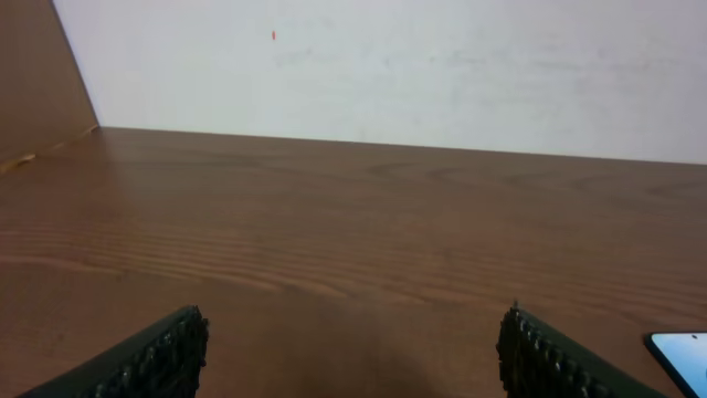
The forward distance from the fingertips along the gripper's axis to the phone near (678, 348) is 0.12 m.
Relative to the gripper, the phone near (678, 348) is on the right.
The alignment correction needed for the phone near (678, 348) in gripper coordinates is 0.25 m to the right and 0.15 m down.
